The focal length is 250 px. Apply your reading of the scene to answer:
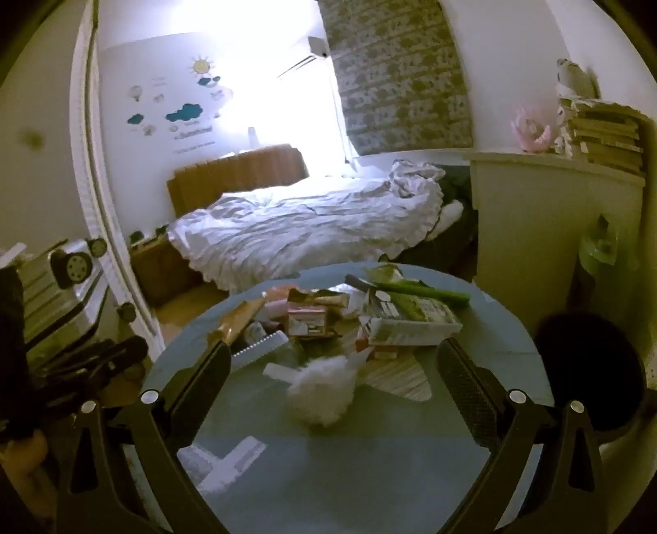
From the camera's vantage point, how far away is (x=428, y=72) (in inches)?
54.75

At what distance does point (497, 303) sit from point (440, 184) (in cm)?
127.3

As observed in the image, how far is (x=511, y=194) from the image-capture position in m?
0.56

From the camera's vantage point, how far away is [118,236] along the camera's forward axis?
54.16 inches

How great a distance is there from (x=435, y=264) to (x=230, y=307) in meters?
0.91

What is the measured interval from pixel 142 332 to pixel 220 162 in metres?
1.84

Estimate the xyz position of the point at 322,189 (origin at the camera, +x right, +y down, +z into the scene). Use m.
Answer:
(-0.064, -0.797, 2.286)

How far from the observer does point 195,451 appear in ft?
0.66

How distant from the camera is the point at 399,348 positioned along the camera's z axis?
30.8 cm

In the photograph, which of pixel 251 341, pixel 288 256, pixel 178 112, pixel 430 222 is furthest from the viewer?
pixel 178 112

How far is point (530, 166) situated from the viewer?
481mm

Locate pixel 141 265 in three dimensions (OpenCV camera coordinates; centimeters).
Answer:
(-151.7, -7.4, 165.1)

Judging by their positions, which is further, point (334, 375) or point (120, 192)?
point (120, 192)

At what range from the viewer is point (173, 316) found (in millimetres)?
1643

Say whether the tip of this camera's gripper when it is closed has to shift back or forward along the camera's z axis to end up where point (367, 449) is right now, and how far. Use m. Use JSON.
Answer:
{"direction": "forward", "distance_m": 0.067}

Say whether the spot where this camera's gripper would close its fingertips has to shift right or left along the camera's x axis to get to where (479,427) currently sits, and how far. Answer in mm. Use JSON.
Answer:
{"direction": "right", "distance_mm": 49}

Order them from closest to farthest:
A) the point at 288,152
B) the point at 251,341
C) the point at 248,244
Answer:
the point at 251,341 < the point at 248,244 < the point at 288,152

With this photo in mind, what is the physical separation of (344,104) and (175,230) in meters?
1.94

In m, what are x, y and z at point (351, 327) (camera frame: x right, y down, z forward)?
(0.031, 0.077, 0.366)

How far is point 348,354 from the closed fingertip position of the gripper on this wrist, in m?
0.20

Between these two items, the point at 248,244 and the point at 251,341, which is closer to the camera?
the point at 251,341

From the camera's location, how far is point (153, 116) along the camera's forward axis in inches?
65.49

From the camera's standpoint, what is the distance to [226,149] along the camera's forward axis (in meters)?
2.32

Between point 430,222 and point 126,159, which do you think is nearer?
point 430,222

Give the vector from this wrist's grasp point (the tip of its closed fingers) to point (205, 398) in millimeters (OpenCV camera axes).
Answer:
(-47, 9, -51)

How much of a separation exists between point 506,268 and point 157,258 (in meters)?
2.23

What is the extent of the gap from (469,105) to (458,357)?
6.596ft
